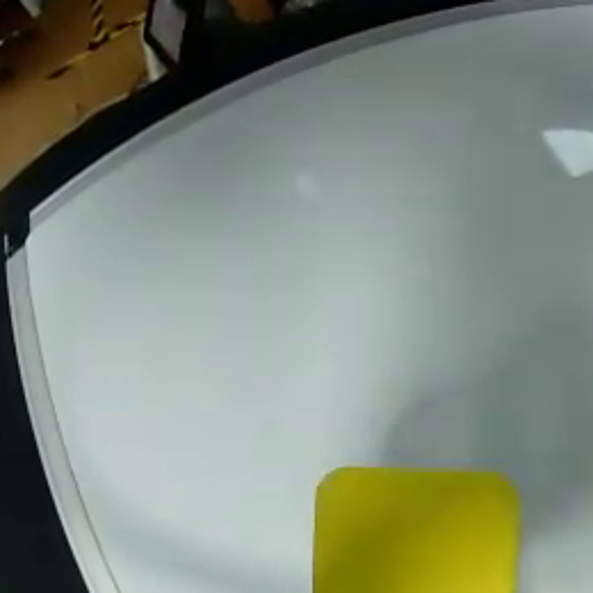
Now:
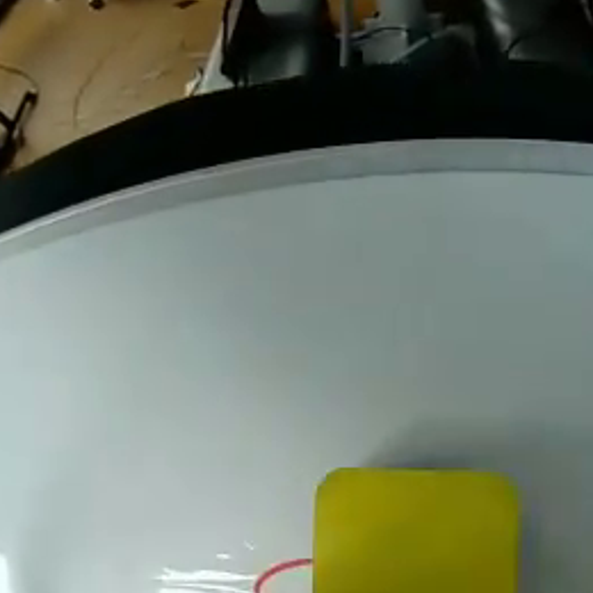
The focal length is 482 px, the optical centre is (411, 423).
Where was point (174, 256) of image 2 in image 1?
[547, 33]
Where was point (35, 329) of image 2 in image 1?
[448, 79]
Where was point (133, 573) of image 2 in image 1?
out of view
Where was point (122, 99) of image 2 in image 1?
hidden
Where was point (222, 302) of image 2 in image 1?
out of view
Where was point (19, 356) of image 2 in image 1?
[442, 97]
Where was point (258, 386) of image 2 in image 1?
out of view
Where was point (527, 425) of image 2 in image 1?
out of view
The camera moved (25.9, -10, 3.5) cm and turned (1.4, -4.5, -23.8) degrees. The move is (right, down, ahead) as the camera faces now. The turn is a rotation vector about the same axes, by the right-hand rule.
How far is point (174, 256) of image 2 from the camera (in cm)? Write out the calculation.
Same point in image 1: (547, 33)
Lens distortion: too large to triangulate
Depth ≈ 15.5 cm
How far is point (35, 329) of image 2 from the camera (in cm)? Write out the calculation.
Same point in image 1: (448, 79)
Lens distortion: too large to triangulate
Depth ≈ 15.7 cm
